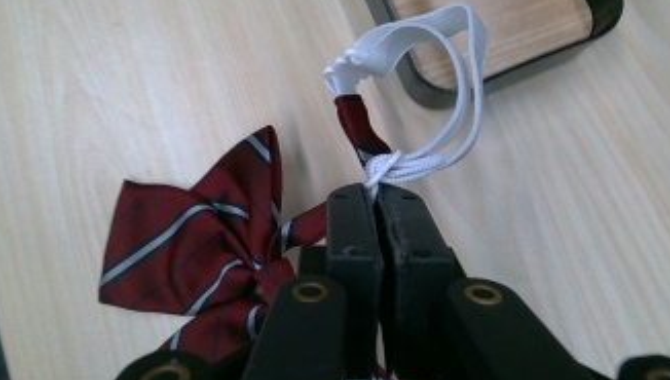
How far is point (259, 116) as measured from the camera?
226mm

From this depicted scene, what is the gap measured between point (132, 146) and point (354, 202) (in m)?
0.169

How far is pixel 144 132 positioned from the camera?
0.741 feet

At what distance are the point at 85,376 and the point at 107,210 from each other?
0.265ft

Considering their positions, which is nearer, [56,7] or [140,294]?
[140,294]

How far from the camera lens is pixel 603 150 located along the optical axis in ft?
0.723

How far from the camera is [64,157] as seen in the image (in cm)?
22.5

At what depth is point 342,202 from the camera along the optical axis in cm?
9.7

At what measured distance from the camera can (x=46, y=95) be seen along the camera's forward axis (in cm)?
22.9

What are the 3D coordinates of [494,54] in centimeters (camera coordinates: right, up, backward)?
(7.7, 6.5, -21.6)

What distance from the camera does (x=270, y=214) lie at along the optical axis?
7.95 inches

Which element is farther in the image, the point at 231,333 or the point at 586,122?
the point at 586,122

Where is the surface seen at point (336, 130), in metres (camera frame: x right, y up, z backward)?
(0.000, 0.030, -0.224)

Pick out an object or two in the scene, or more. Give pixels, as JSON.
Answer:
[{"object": "band", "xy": [375, 171]}]

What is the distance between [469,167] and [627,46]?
0.102 metres

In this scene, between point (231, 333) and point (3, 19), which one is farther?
point (3, 19)

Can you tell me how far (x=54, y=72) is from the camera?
23.1 centimetres
